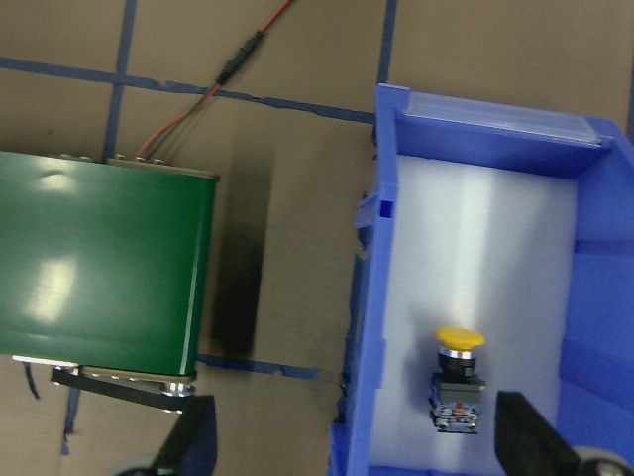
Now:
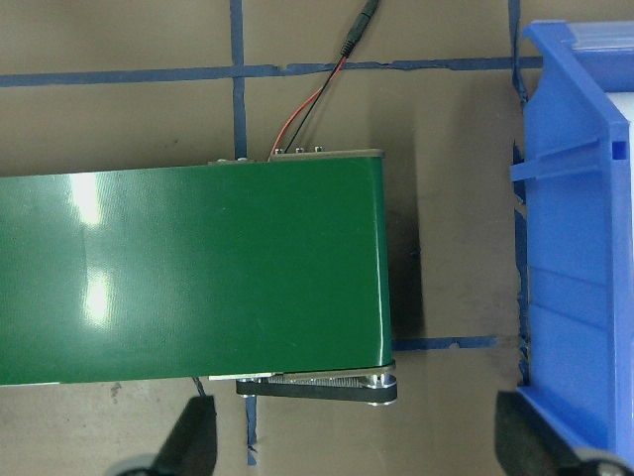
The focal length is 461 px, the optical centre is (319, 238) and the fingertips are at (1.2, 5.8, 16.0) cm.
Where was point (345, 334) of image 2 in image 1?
[151, 339]
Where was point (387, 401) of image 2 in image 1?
[179, 409]
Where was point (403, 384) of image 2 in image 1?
[224, 401]
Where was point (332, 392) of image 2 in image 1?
[131, 393]
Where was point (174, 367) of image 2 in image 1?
out of view
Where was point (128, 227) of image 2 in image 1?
out of view
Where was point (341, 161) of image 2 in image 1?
[174, 176]
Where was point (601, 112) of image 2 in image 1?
[381, 172]
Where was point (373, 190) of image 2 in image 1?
[202, 209]
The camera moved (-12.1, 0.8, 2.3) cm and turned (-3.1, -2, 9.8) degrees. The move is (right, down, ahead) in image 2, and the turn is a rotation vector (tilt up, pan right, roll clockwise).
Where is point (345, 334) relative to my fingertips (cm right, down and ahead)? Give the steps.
Match in image 1: (151, 339)
Lens distortion: small
Without the rotation = (151, 339) rotated by (3.1, 2, -9.8) degrees = (188, 337)
Disparity in x = 188 - 345 = -157 px
Pixels from centre = 188 - 319 = -131 px
Depth = (focal length · move right - pixels from centre · move ahead) / disparity = (461 · (-12.1) - (-131) · 2.3) / (-157) = (-5578.1 - (-301.3)) / (-157) = -5276.8 / (-157) = 33.6 cm
Right of the camera = (x - centre x) · depth / focal length = (345 - 319) · 33.6 / 461 = 1.9 cm
Down from the camera = (y - centre y) · depth / focal length = (334 - 238) · 33.6 / 461 = 7.0 cm
Offset = (right, down, depth) - fingertips = (1.9, 7.0, 33.6) - (1.2, 5.8, 16.0) = (0.7, 1.2, 17.6) cm
Is that point where the fingertips would close? no
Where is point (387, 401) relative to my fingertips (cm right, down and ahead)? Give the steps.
Match in image 1: (179, 409)
Lens distortion: small
Without the rotation = (179, 409) rotated by (3.1, 2, -9.8) degrees = (227, 399)
Disparity in x = 227 - 387 = -160 px
Pixels from centre = 227 - 319 = -92 px
Depth = (focal length · move right - pixels from centre · move ahead) / disparity = (461 · (-12.1) - (-92) · 2.3) / (-160) = (-5578.1 - (-211.6)) / (-160) = -5366.5 / (-160) = 33.5 cm
Right of the camera = (x - centre x) · depth / focal length = (387 - 319) · 33.5 / 461 = 4.9 cm
Down from the camera = (y - centre y) · depth / focal length = (401 - 238) · 33.5 / 461 = 11.8 cm
Offset = (right, down, depth) - fingertips = (4.9, 11.8, 33.5) - (1.2, 5.8, 16.0) = (3.7, 6.0, 17.5) cm
Is that point where the fingertips would close? no
